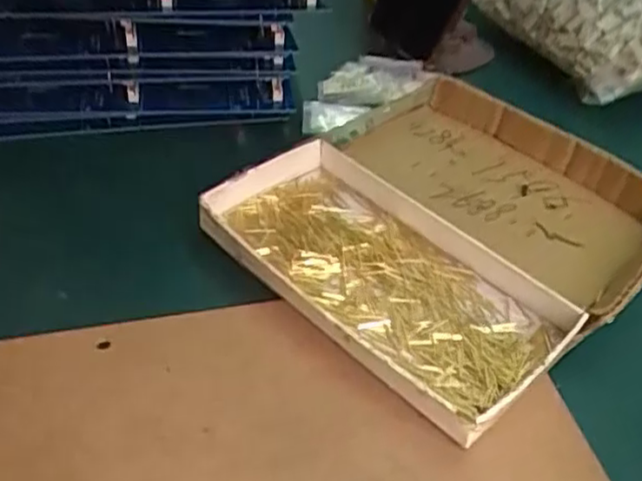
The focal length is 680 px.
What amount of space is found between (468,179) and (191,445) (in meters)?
0.229

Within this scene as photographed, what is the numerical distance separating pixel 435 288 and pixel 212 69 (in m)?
0.226

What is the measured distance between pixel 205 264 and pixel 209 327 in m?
0.204

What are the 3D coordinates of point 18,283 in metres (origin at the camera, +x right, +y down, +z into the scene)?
(-0.250, 0.036, 0.582)

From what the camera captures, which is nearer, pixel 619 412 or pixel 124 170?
pixel 619 412

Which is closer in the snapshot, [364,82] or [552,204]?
[552,204]

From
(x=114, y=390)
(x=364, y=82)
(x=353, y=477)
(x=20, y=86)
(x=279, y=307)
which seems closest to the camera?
(x=353, y=477)

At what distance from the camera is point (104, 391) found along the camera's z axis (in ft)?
1.003

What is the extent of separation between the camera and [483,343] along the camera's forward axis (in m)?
0.324

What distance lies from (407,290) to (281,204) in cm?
9.7

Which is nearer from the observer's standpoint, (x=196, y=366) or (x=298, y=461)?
(x=298, y=461)

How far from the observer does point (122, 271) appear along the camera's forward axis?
1.834 feet

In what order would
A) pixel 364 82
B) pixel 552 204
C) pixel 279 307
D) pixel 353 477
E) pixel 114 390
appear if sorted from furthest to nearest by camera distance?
pixel 364 82 → pixel 552 204 → pixel 279 307 → pixel 114 390 → pixel 353 477

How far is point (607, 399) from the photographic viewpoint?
317 millimetres

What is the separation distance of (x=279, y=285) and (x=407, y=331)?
0.222 ft

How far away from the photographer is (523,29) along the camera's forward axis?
1.707ft

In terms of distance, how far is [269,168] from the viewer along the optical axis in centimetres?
41.2

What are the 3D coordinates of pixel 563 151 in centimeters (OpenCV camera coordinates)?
(14.9, -5.5, 41.2)

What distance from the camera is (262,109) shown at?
45.7 centimetres

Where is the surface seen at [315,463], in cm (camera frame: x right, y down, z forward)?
(-0.2, 9.2, 28.3)

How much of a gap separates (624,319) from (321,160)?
0.642 ft

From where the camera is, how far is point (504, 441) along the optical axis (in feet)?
0.950

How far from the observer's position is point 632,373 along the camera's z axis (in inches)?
13.00
